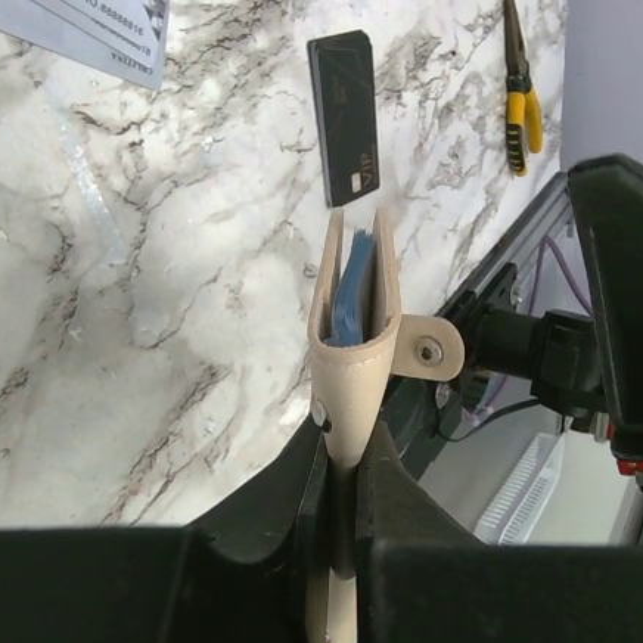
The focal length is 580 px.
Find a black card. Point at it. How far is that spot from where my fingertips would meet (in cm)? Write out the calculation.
Where the fingertips would meet: at (343, 434), depth ≈ 14.9 cm
Black card: at (342, 59), depth ≈ 31.9 cm
Ahead = object depth − fingertip depth = 31.9 − 14.9 = 17.0 cm
Right of the fingertips ≈ -0.8 cm
Down from the fingertips ≈ -18.6 cm
Straight-line distance = √(ahead² + right² + down²) = √(17.0² + (-0.8)² + (-18.6)²) = 25.2 cm
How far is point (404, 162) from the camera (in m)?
0.405
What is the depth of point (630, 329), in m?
0.168
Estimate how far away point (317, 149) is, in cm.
32.3
